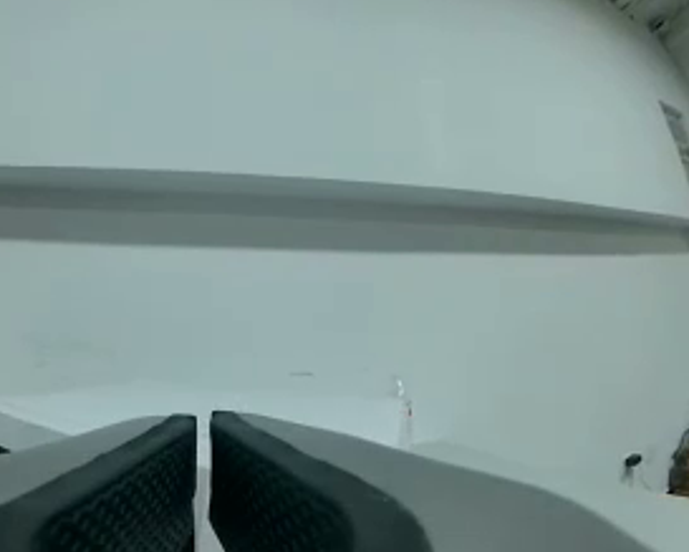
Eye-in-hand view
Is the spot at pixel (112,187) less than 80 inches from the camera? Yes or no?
Yes.

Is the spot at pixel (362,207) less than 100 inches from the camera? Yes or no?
Yes.

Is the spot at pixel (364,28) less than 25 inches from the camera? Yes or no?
No.

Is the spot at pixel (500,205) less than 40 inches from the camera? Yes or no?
No.

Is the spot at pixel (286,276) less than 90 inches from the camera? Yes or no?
Yes.

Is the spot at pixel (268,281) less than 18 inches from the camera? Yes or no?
No.

